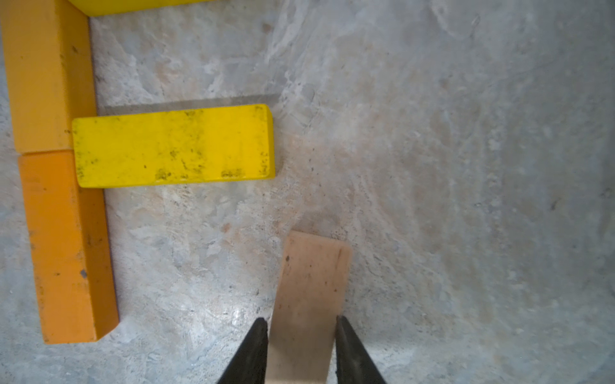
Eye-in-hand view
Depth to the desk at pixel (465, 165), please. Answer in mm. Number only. 104
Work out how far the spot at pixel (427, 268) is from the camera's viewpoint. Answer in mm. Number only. 109
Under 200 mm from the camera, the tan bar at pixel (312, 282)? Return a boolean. true
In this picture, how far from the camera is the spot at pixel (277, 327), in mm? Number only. 96
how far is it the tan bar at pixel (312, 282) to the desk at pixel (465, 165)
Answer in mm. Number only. 91
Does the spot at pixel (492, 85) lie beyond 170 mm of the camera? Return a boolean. false
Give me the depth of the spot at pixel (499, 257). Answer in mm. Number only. 106
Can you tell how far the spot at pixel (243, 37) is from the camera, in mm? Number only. 107
